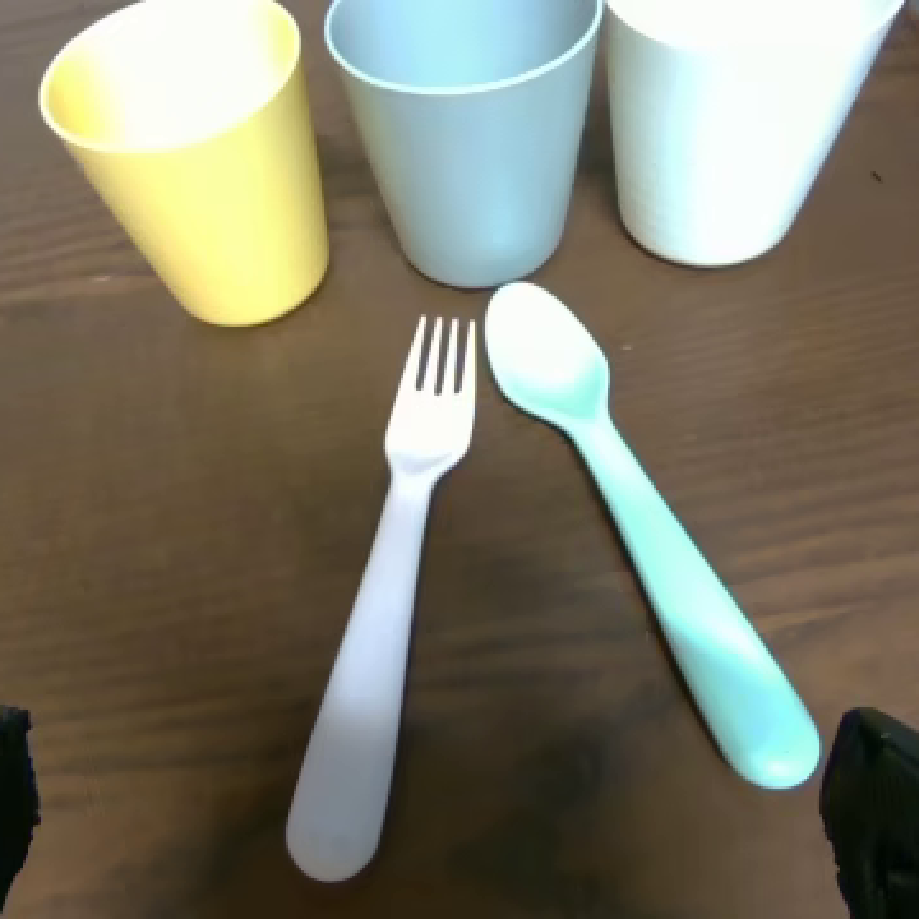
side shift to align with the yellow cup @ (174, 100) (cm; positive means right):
-8
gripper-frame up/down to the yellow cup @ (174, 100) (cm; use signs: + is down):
-6
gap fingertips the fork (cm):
11
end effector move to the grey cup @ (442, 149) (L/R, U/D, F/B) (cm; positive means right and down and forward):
[1, -5, 17]
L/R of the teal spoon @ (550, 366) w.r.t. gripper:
right
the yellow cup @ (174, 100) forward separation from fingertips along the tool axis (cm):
22
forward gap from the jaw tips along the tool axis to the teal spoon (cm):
17
